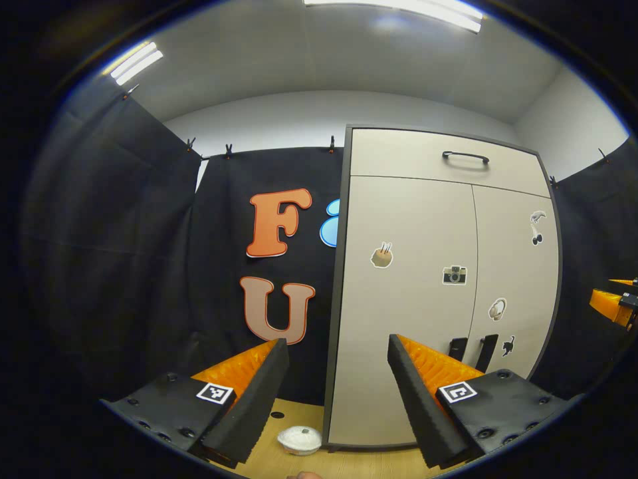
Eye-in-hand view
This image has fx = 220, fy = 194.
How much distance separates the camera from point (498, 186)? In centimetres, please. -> 37.0
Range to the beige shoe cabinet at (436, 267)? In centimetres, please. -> 38.5
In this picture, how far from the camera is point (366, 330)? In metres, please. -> 0.391
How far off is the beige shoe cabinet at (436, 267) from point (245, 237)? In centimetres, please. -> 79.2
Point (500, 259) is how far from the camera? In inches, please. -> 14.0
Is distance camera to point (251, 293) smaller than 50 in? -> Yes.
